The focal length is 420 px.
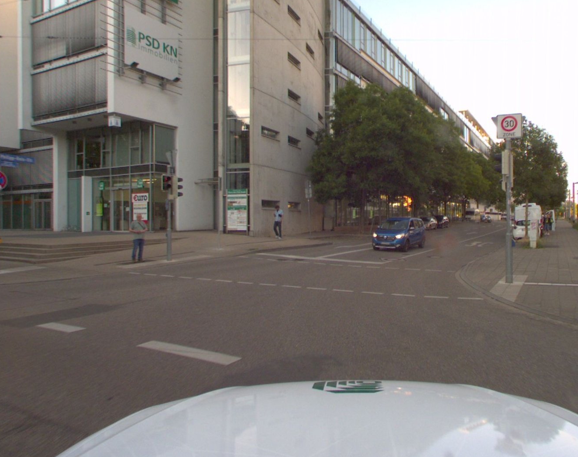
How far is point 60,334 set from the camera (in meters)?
6.55

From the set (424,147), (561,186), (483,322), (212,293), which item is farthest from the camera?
(561,186)

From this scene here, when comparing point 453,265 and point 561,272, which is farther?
point 453,265

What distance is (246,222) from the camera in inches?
988

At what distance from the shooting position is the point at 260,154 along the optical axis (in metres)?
25.1

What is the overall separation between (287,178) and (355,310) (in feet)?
69.0

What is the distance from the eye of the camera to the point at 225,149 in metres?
25.7

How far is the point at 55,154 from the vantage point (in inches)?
1189

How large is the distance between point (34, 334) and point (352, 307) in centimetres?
487

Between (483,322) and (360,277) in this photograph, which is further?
(360,277)

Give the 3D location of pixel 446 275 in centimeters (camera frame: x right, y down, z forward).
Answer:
(481, 139, 1232)

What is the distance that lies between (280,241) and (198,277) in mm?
11766

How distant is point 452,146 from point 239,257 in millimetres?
25930

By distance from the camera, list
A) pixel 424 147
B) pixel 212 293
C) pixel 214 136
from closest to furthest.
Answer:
pixel 212 293 < pixel 424 147 < pixel 214 136

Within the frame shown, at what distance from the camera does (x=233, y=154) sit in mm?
27017

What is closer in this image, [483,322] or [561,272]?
[483,322]

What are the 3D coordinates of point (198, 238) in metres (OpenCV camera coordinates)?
(-4.54, 0.51, 22.82)

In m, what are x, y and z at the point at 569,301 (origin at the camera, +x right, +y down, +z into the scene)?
(5.27, 1.35, 7.36)

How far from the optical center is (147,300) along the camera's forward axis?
900cm

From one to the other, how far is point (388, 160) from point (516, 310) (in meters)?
19.9

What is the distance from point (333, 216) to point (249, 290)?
26.5m

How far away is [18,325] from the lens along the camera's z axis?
23.7ft

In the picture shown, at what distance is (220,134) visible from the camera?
83.6ft
